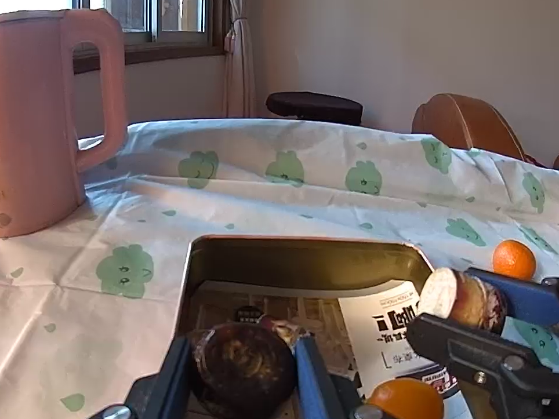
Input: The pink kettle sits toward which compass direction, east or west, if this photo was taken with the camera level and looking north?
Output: west
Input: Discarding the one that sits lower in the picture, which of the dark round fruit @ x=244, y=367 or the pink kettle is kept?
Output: the pink kettle
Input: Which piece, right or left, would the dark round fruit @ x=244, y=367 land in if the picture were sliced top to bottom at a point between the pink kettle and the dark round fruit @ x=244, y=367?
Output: right
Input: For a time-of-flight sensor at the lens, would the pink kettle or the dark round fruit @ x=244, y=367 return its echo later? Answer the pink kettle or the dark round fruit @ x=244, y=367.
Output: the pink kettle
